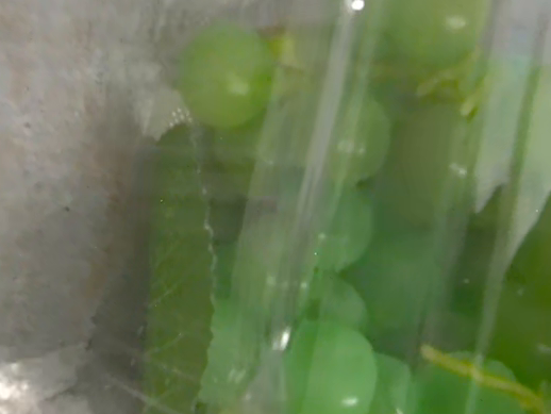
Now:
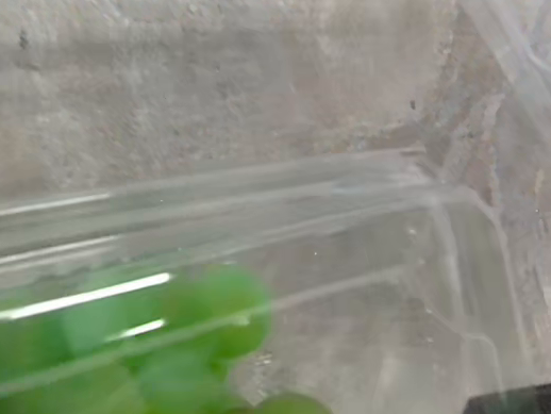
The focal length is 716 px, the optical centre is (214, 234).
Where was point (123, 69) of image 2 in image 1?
out of view
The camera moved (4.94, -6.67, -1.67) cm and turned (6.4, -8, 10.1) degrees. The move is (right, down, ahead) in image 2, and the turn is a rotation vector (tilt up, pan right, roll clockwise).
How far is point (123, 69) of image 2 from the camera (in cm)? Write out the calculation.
Same point in image 1: out of view, so can't triangulate
Depth by eye: about 18.5 cm
